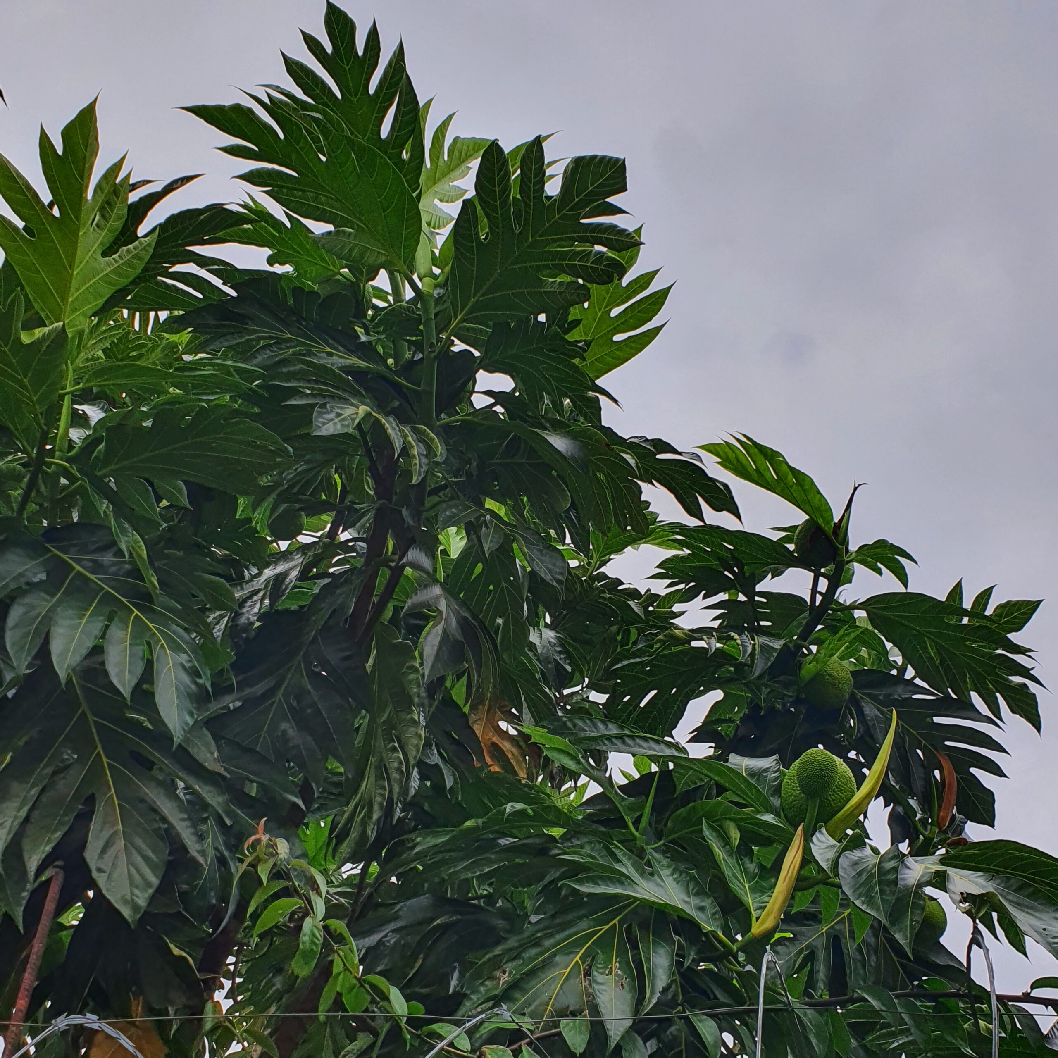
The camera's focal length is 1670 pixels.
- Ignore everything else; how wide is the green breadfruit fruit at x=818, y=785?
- 0.14 m
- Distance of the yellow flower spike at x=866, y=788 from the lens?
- 2.70 m
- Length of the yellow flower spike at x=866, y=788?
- 0.23 m
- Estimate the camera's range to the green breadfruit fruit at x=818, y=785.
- 2.91 m
